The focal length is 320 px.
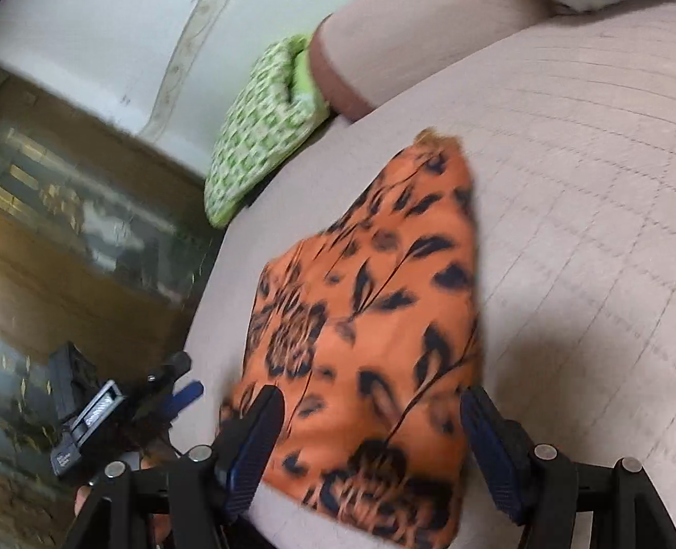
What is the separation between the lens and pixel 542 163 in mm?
205

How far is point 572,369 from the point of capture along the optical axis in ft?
0.42

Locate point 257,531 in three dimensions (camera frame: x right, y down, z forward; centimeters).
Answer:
(-9.3, 26.7, 24.9)

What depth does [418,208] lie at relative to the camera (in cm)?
21.8

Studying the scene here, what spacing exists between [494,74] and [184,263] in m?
1.20

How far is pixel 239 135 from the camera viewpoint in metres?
0.74

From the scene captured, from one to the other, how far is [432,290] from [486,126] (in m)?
0.21

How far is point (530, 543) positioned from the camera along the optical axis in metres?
0.04

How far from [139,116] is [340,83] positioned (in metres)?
1.04

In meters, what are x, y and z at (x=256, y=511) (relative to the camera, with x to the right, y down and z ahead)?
(-0.095, 0.252, 0.267)

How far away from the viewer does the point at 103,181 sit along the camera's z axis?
3.282 ft

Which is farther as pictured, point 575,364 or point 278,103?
point 278,103

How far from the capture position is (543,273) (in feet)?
0.55

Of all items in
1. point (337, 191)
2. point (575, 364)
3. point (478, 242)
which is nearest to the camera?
point (575, 364)

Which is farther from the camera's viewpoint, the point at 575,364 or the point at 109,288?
the point at 109,288

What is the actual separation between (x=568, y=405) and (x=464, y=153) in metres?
0.26

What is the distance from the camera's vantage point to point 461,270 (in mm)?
178

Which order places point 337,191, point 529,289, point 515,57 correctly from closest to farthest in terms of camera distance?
point 529,289 < point 515,57 < point 337,191

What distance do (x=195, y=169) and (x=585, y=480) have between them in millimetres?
1456

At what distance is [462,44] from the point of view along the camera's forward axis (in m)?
0.39

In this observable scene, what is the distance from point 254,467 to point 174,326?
1237mm

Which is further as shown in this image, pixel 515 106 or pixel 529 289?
pixel 515 106

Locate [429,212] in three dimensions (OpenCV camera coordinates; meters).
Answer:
(0.062, -0.043, 0.208)
